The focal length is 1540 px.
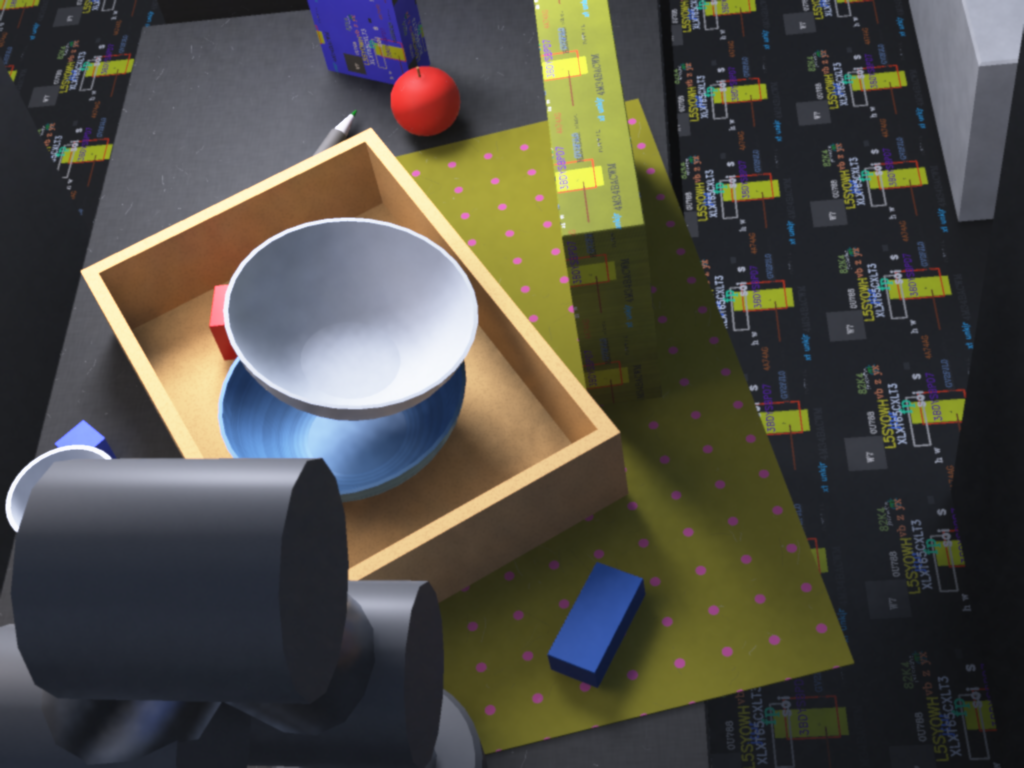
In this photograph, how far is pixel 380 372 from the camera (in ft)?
3.718

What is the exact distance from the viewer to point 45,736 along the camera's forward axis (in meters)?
0.701

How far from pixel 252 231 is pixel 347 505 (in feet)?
0.879

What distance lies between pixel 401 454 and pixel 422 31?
0.447 meters

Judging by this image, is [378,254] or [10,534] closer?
[378,254]

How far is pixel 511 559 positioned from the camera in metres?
1.081

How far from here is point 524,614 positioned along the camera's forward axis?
105.5 centimetres

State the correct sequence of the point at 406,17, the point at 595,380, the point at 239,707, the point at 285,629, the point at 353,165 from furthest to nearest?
the point at 406,17, the point at 353,165, the point at 595,380, the point at 239,707, the point at 285,629

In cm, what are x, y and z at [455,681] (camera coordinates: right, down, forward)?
(-3.8, 19.9, 103.1)

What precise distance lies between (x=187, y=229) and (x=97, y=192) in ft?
5.400

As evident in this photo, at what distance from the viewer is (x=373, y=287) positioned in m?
1.166

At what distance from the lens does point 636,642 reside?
3.379ft

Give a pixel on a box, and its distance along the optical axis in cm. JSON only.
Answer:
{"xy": [598, 201], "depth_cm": 102.4}

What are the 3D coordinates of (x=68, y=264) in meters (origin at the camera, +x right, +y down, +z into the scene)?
(-0.489, -0.132, 1.702)

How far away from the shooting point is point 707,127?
2.670 metres

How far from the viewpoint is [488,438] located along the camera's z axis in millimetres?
1147

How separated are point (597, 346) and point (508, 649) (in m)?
0.224

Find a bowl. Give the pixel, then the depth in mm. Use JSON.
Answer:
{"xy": [350, 317], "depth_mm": 1162}

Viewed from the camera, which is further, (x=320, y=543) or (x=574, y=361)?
(x=574, y=361)
